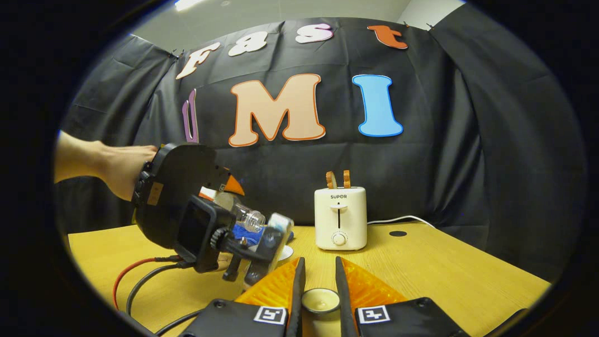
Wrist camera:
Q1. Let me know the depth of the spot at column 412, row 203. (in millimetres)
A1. 548

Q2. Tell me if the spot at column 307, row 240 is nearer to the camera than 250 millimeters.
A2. no

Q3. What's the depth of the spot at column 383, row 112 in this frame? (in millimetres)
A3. 584

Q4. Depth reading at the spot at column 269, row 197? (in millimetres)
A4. 693

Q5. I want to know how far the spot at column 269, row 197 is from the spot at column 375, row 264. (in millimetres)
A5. 498

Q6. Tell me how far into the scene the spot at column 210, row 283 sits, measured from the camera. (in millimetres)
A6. 223

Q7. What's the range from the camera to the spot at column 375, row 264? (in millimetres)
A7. 284

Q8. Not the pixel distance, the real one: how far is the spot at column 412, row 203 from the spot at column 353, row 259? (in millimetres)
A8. 382

